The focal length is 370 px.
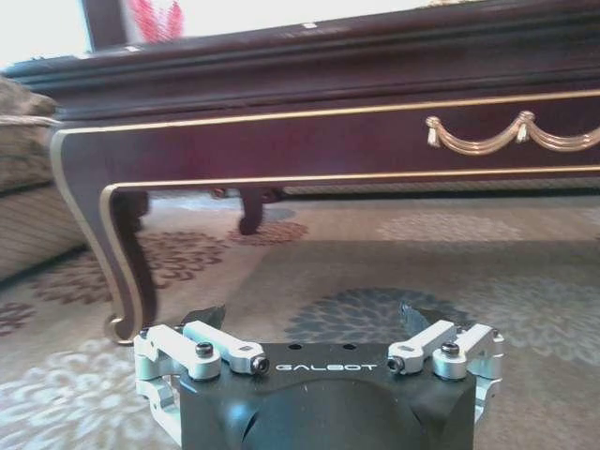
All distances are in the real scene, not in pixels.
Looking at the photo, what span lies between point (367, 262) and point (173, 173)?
0.63m

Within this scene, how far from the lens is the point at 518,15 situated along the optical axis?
406 mm

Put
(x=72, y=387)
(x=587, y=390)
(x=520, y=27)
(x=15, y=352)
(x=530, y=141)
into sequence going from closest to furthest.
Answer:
1. (x=520, y=27)
2. (x=530, y=141)
3. (x=587, y=390)
4. (x=72, y=387)
5. (x=15, y=352)

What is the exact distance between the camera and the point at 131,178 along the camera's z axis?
0.61 meters

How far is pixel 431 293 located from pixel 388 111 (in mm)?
497

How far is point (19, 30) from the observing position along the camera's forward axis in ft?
8.05

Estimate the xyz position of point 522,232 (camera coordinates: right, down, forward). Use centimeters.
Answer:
(74.1, 1.5, 118.4)

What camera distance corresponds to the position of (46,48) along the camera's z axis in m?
2.40

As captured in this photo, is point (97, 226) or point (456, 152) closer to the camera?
point (456, 152)

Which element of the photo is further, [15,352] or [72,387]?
[15,352]

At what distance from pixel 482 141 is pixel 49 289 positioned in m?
1.11

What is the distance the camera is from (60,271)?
113.1cm

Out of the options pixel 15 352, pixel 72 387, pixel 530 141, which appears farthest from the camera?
pixel 15 352

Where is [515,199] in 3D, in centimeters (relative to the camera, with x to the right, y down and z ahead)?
(96.3, -12.4, 159.2)

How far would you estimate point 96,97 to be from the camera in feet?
1.86

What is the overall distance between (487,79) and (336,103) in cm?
19.1

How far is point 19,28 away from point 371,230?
2756mm

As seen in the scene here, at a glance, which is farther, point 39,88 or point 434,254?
point 434,254

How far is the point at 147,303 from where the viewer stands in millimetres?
702

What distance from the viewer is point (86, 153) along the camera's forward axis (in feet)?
2.00

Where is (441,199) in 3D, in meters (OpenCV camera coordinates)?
(0.674, -0.131, 1.688)

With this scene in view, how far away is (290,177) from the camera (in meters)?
0.55

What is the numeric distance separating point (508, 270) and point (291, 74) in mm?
761
